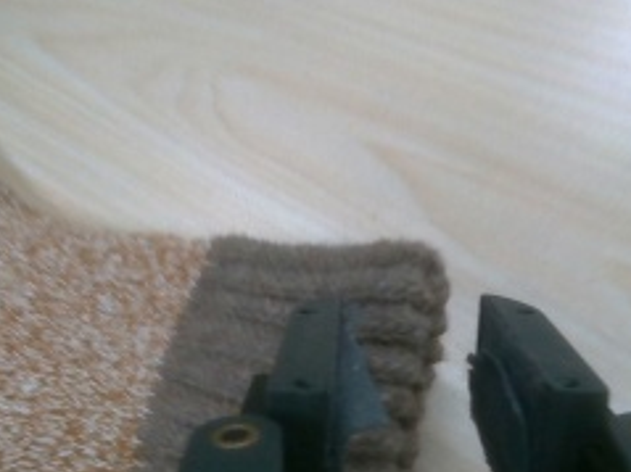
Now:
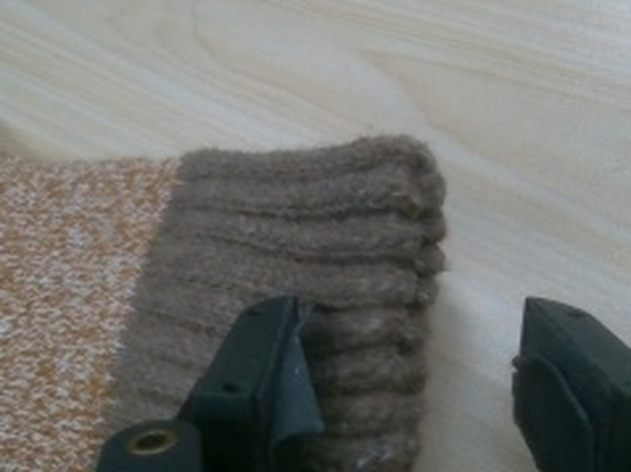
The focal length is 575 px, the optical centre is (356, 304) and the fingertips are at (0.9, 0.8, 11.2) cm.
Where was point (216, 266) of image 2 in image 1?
[241, 343]
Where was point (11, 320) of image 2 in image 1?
[39, 378]
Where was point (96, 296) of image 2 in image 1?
[125, 362]
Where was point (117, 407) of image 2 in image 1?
[145, 470]
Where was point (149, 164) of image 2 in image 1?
[180, 243]
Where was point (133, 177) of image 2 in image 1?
[164, 254]
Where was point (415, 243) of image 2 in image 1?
[424, 333]
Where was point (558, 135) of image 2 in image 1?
[542, 244]
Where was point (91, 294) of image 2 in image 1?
[120, 359]
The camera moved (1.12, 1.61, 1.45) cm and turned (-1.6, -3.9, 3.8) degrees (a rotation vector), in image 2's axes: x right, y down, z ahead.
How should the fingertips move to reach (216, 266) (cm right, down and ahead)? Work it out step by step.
Match in image 1: (241, 343)
Lens distortion: small
Without the rotation = (241, 343) rotated by (1.6, 3.9, -3.8) degrees = (284, 333)
Disparity in x = 284 − 216 = 68 px
Pixels from centre = 284 − 356 = -72 px
Depth = (focal length × move right − pixels from centre × move ahead) / disparity = (575 × 1.12 − (-72) × 1.45) / 68 = (644 − (-104.4)) / 68 = 748.4 / 68 = 11.0 cm
Right of the camera = (x − centre x) × depth / focal length = (216 − 356) × 11.0 / 575 = -2.7 cm
Down from the camera = (y − centre y) × depth / focal length = (266 − 304) × 11.0 / 575 = -0.7 cm
From the fingertips = (right, down, depth) − fingertips = (-2.7, -0.7, 11.0) − (0.9, 0.8, 11.2) = (-3.6, -1.5, -0.2) cm
If I closed now, would that point be between the fingertips? maybe
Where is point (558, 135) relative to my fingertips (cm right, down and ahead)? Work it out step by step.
Match in image 1: (542, 244)
Lens distortion: small
Without the rotation = (542, 244) rotated by (1.6, 3.9, -3.8) degrees = (582, 212)
Disparity in y = 212 − 135 = 77 px
Pixels from centre = 212 − 304 = -92 px
Depth = (focal length × move down − pixels from centre × move ahead) / disparity = (575 × 1.61 − (-92) × 1.45) / 77 = (925.75 − (-133.4)) / 77 = 1059.15 / 77 = 13.8 cm
Right of the camera = (x − centre x) × depth / focal length = (558 − 356) × 13.8 / 575 = 4.8 cm
Down from the camera = (y − centre y) × depth / focal length = (135 − 304) × 13.8 / 575 = -4.1 cm
From the fingertips = (right, down, depth) − fingertips = (4.8, -4.1, 13.8) − (0.9, 0.8, 11.2) = (3.9, -4.9, 2.6) cm
If I closed now, would that point be between the fingertips? no
